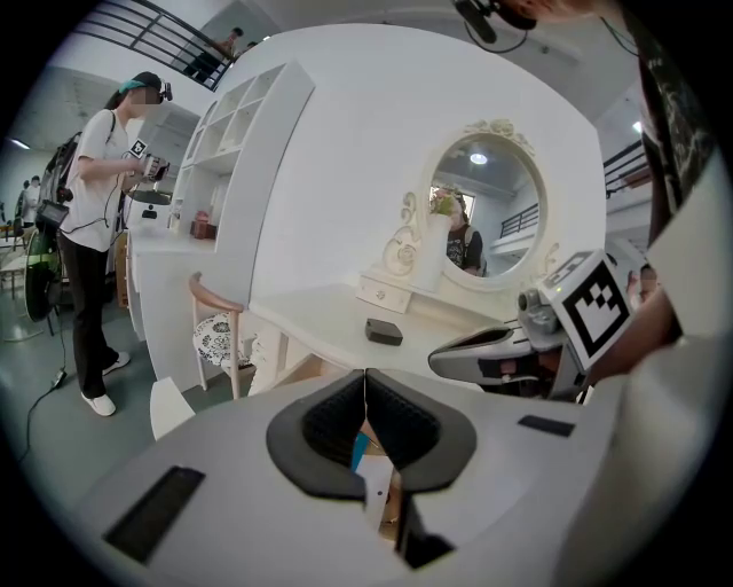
Operator: How far away does the point at x=416, y=259 sit from the point where this was shot? Measure in centimeters.
Robot: Approximately 53.7 cm.
Operator: The point at x=291, y=342 to the black box seen at x=385, y=333, how far? Measure in centimeters.
Robot: Approximately 19.9 cm.
Operator: Is the point at x=291, y=342 out past 40 cm from the camera? (Y/N)
Robot: N.
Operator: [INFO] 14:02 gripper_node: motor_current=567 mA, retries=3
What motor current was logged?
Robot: 567 mA
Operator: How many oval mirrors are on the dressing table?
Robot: One
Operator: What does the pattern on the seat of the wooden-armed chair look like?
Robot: It has a black floral-like pattern on a white background.
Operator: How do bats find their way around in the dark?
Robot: Many bats make high-pitched calls and listen for the echoes.
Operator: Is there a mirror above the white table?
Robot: Yes, there is.
Operator: i need the depth for the black box seen at x=385, y=333
Measure in centimeters.
Robot: Approximately 30.8 cm.
